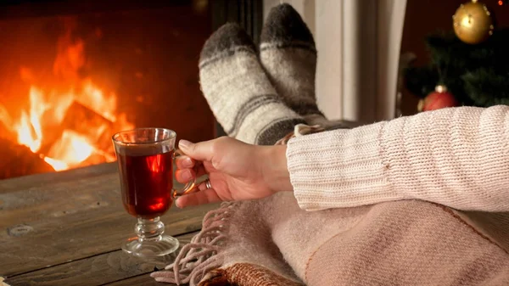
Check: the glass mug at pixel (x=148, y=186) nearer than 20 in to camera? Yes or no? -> no
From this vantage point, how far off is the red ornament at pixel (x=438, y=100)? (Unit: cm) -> The depth is 182.0 cm.
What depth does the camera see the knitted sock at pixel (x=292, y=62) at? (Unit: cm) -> That's 168.8 cm.
